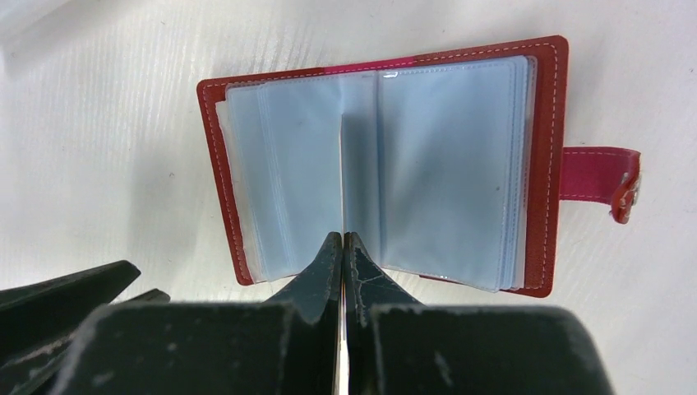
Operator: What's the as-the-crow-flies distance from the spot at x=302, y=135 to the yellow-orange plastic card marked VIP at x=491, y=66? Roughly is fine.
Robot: I can't find the yellow-orange plastic card marked VIP in this picture.
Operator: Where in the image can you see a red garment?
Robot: I don't see a red garment.
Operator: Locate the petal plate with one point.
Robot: I can't spot any petal plate.
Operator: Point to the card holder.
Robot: x=544, y=164
